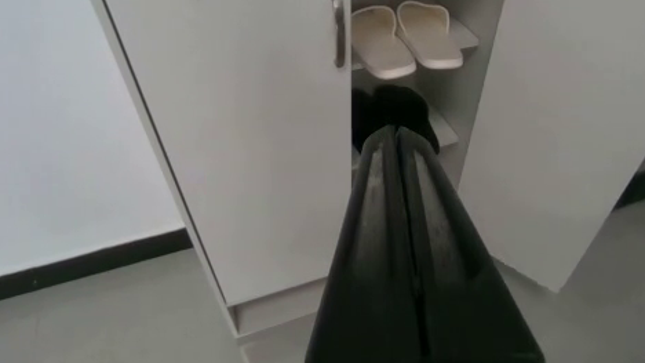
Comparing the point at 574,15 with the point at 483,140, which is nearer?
the point at 574,15

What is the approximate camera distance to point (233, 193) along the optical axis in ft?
2.17

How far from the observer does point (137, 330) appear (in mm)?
1022

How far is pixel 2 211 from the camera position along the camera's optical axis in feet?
3.07

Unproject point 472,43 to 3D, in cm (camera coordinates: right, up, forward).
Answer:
(24.2, 22.3, 70.5)

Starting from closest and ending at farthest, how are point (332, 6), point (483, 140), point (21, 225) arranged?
point (332, 6) < point (483, 140) < point (21, 225)

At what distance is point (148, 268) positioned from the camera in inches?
44.21

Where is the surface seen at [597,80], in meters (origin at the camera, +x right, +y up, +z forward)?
(0.394, 0.144, 0.610)

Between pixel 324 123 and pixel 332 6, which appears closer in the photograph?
pixel 332 6

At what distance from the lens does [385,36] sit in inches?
26.86

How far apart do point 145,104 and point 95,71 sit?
0.34 meters

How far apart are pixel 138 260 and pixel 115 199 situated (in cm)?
20.2

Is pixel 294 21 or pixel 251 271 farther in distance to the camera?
pixel 251 271

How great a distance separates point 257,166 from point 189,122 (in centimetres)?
12.1

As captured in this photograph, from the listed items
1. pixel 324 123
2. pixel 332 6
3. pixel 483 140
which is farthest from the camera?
pixel 483 140

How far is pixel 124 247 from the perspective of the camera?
1090mm

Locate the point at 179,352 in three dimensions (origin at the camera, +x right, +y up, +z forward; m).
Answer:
(-0.296, -0.356, 0.988)

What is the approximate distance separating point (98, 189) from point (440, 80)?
726mm

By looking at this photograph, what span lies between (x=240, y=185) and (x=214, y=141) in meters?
0.09

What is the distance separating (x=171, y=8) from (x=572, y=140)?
0.61 meters

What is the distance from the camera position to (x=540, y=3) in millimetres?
574

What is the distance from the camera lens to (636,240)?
1.12 m

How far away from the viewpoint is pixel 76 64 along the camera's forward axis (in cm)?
76.8
